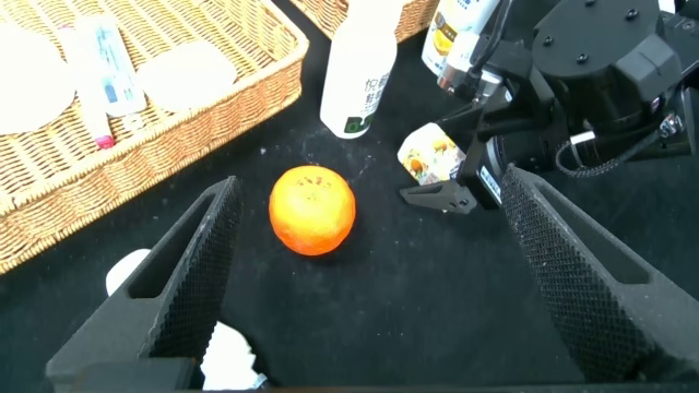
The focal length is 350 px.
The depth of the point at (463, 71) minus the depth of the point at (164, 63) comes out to -10.8 cm.
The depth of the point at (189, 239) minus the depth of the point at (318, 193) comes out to -18.2 cm.
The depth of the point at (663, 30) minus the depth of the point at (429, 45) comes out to -25.9 cm.
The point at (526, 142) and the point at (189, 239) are 26.9 cm apart.
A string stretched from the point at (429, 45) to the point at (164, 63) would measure 30.7 cm.
